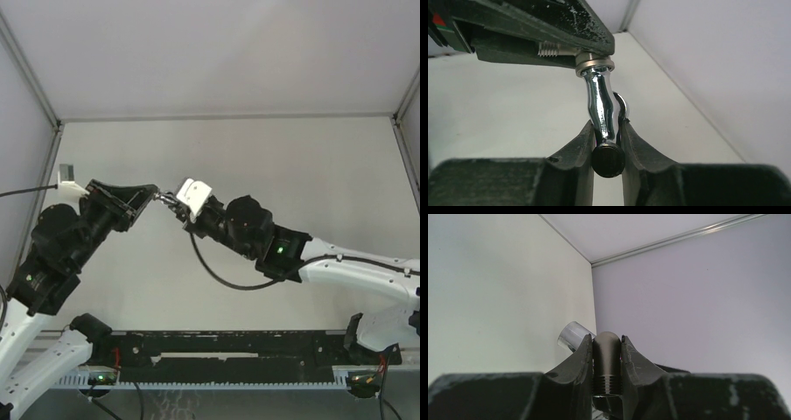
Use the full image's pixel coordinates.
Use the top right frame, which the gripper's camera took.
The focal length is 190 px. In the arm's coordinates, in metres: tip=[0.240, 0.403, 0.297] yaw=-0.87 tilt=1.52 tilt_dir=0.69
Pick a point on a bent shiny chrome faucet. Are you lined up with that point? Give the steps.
Bent shiny chrome faucet: at (601, 103)
Going straight down, the gripper lands at: (608, 123)
Offset right in the picture ≈ -0.014 m
Offset up in the picture ≈ -0.008 m (measured in the arm's xy plane; from this camera angle, the point appears above the landing spot)
Picture right, in the arm's axes = (cos(yaw), sin(yaw)) = (cos(-0.87), sin(-0.87)) = (0.645, -0.764)
Picture up, in the arm's axes = (-sin(yaw), cos(yaw)) = (0.764, 0.645)
Move = offset right × picture right + offset up × picture up = -0.014 × (0.645, -0.764) + (-0.008) × (0.764, 0.645) = (-0.015, 0.006) m
New position = tip + move = (0.240, 0.403) + (-0.015, 0.006) = (0.225, 0.409) m
Length of the move = √((-0.015)² + 0.006²) = 0.016 m
Lined up (within 0.02 m)? 0.016 < 0.02, so yes
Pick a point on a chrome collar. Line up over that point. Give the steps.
Chrome collar: at (595, 67)
Going straight down, the gripper lands at: (608, 123)
Offset right in the picture ≈ -0.022 m
Offset up in the picture ≈ 0.011 m
Picture right, in the arm's axes = (cos(yaw), sin(yaw)) = (cos(-0.87), sin(-0.87)) = (0.645, -0.764)
Picture up, in the arm's axes = (-sin(yaw), cos(yaw)) = (0.764, 0.645)
Move = offset right × picture right + offset up × picture up = -0.022 × (0.645, -0.764) + 0.011 × (0.764, 0.645) = (-0.006, 0.024) m
New position = tip + move = (0.240, 0.403) + (-0.006, 0.024) = (0.234, 0.427) m
Length of the move = √((-0.006)² + 0.024²) = 0.025 m
Lined up to begin with (within 0.02 m)? 0.025 ≥ 0.02, so no
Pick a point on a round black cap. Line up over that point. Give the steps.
Round black cap: at (608, 160)
Going straight down, the gripper lands at: (608, 123)
Offset right in the picture ≈ -0.007 m
Offset up in the picture ≈ -0.040 m
Picture right, in the arm's axes = (cos(yaw), sin(yaw)) = (cos(-0.87), sin(-0.87)) = (0.645, -0.764)
Picture up, in the arm's axes = (-sin(yaw), cos(yaw)) = (0.764, 0.645)
Move = offset right × picture right + offset up × picture up = -0.007 × (0.645, -0.764) + (-0.040) × (0.764, 0.645) = (-0.035, -0.020) m
New position = tip + move = (0.240, 0.403) + (-0.035, -0.020) = (0.205, 0.383) m
Length of the move = √((-0.035)² + (-0.020)²) = 0.040 m
Lined up to begin with (within 0.02 m)? 0.040 ≥ 0.02, so no
